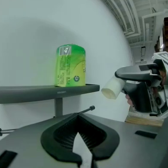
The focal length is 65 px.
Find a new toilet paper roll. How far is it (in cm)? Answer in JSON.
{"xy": [70, 66], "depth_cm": 14.3}
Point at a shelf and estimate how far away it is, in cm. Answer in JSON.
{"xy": [25, 91], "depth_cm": 8.4}
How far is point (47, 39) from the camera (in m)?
0.180
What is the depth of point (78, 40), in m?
0.260
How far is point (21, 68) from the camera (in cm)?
14.2
